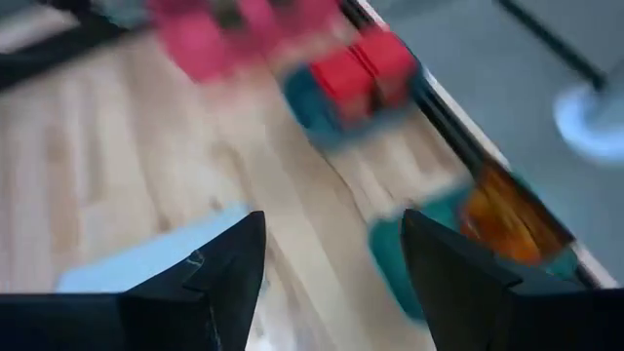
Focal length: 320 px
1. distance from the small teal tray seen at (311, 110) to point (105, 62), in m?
around 0.370 metres
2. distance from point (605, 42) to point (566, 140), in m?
around 0.566 metres
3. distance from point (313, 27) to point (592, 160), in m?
around 1.285 metres
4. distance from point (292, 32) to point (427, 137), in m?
around 0.245 metres
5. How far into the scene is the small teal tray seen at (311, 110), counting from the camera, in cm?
around 41.0 centimetres
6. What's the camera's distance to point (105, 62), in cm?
around 51.8 centimetres
